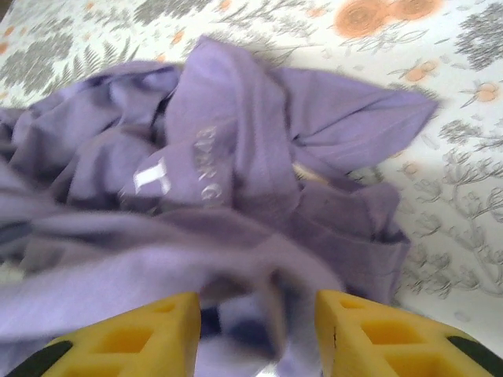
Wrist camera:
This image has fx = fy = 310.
Which way, up or down in the image, would the flowered table cover at pixel 435,47 have to slide to end up at the cloth at pixel 151,188? Format: JSON -> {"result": "down"}
The cloth at pixel 151,188: which way does the flowered table cover at pixel 435,47 have to move to get there, right or left? Format: JSON -> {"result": "left"}
Moving the gripper 7 centimeters ahead, are its fingertips left short of the flowered table cover at pixel 435,47? Format: JSON -> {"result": true}
